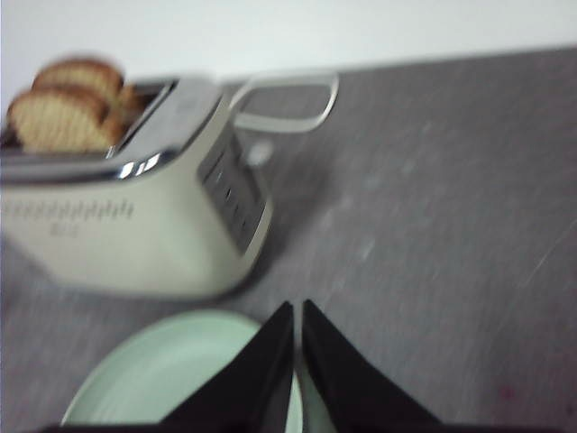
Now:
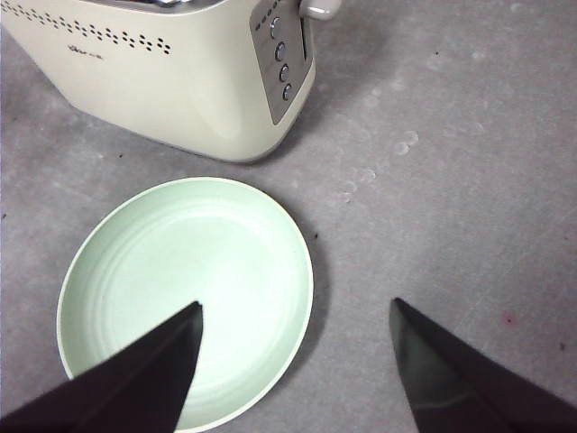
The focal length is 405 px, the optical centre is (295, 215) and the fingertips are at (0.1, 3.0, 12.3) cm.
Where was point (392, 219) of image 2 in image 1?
[369, 319]
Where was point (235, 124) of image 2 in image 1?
[204, 262]
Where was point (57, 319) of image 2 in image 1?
out of view
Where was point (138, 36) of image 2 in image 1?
[105, 208]
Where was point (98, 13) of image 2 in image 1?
[71, 196]
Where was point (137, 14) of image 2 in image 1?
[102, 191]
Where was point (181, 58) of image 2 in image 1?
[145, 218]
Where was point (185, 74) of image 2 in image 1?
[150, 230]
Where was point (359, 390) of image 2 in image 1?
out of view
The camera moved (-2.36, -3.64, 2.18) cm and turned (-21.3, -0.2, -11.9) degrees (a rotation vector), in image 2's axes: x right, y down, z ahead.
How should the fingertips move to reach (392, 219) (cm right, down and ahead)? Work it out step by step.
Same point in image 1: (369, 319)
Lens distortion: small
Without the rotation = (369, 319) rotated by (21.3, 0.2, 11.9) degrees = (361, 180)
Disparity in y = 180 - 219 = -39 px
Pixels from centre = 180 - 215 = -35 px
Depth = (focal length · move down - pixels from centre · move ahead) / disparity = (405 · (-3.64) - (-35) · 2.18) / (-39) = (-1474.2 - (-76.3)) / (-39) = -1397.9 / (-39) = 35.8 cm
Right of the camera = (x - centre x) · depth / focal length = (392 - 295) · 35.8 / 405 = 8.6 cm
Down from the camera = (y - centre y) · depth / focal length = (219 - 215) · 35.8 / 405 = 0.4 cm
Offset = (right, down, depth) - fingertips = (8.6, 0.4, 35.8) - (0.1, 3.0, 12.3) = (8.5, -2.6, 23.5) cm
Would closing now pinch that exact spot? no
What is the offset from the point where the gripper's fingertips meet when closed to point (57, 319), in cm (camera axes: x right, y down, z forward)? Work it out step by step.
Same point in image 1: out of view, so can't triangulate
Depth ≈ 31.3 cm
Right of the camera = (x - centre x) · depth / focal length = (57 - 295) · 31.3 / 405 = -18.4 cm
Down from the camera = (y - centre y) · depth / focal length = (319 - 215) · 31.3 / 405 = 8.0 cm
Offset = (right, down, depth) - fingertips = (-18.4, 8.0, 31.3) - (0.1, 3.0, 12.3) = (-18.5, 5.0, 19.0) cm
Would closing now pinch that exact spot? no
